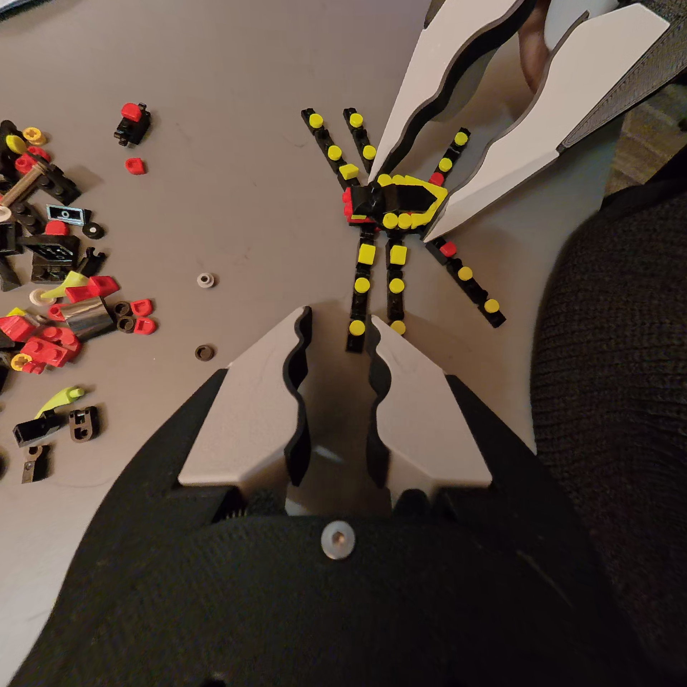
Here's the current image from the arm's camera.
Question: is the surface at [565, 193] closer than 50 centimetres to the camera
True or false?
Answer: True

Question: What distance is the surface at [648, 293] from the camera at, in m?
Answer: 0.137

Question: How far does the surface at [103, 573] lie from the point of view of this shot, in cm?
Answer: 4.9

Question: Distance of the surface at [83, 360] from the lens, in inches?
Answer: 5.1

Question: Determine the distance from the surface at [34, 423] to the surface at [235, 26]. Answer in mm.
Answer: 254

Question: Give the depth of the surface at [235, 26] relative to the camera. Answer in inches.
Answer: 7.3

